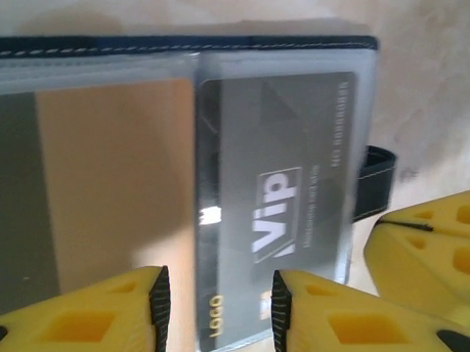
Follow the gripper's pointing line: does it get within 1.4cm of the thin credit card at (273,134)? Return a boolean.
false

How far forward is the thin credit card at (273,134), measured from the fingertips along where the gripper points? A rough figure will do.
0.04m

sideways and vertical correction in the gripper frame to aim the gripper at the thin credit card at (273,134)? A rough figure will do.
0.02m right and 0.02m up

